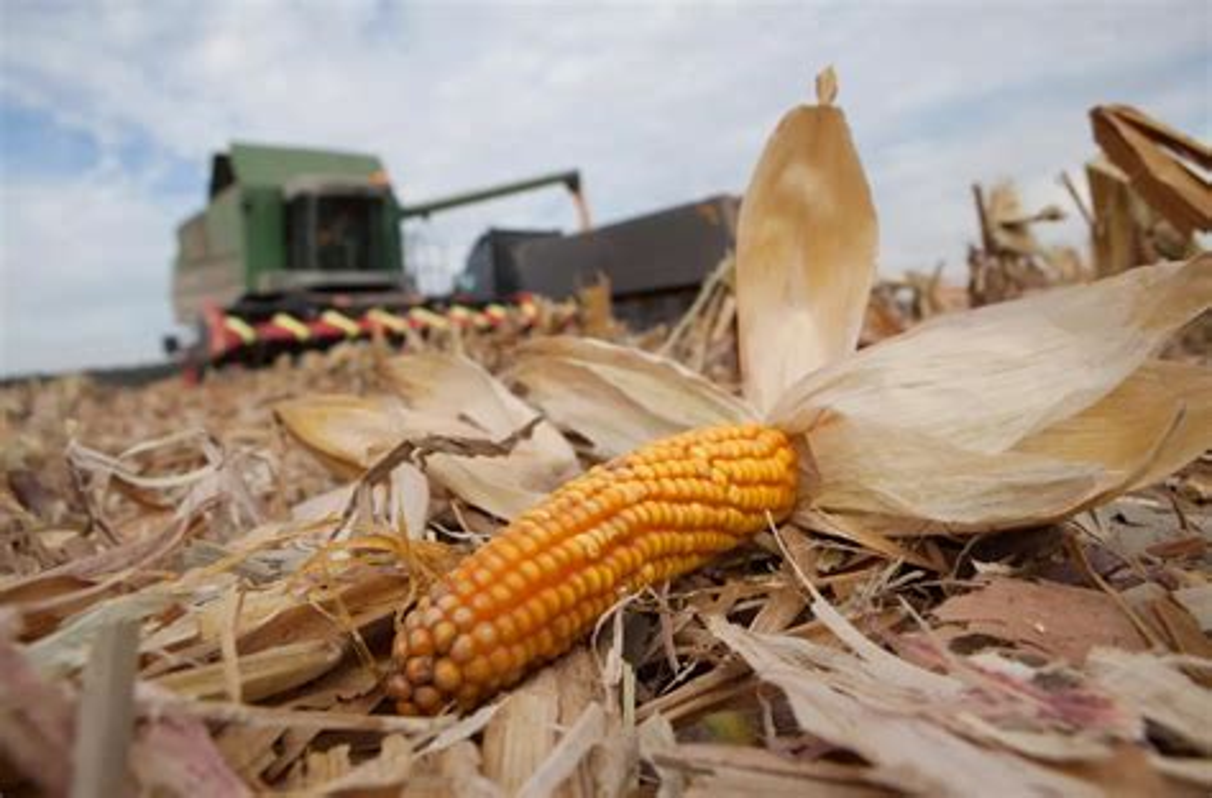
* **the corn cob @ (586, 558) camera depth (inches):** 17.8
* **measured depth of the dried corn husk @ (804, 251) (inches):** 20.6
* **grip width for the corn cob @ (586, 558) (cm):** 4.4
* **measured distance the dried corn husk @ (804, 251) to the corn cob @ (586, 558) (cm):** 16.2
